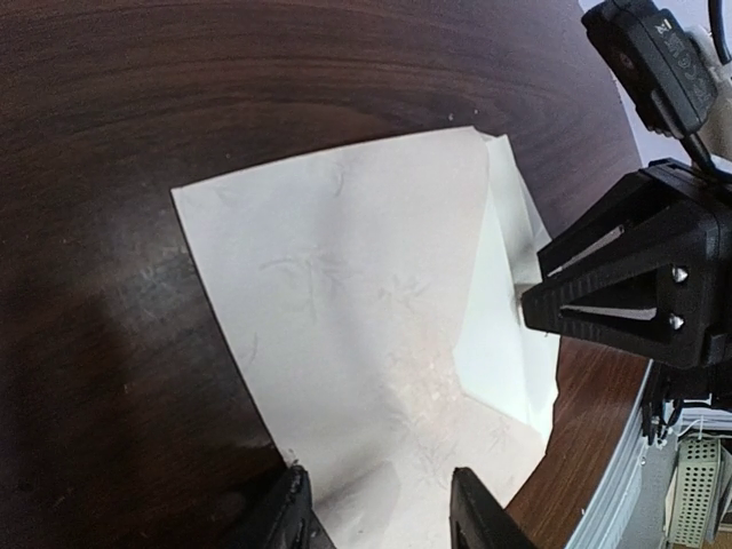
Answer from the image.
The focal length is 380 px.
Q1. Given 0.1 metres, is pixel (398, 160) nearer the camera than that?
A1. no

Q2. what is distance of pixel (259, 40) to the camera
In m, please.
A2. 0.098

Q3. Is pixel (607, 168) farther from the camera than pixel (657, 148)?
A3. no

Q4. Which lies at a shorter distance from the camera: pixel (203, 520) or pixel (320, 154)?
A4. pixel (203, 520)

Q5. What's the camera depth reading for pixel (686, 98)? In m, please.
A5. 0.089

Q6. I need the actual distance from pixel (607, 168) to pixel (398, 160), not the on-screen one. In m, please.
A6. 0.275

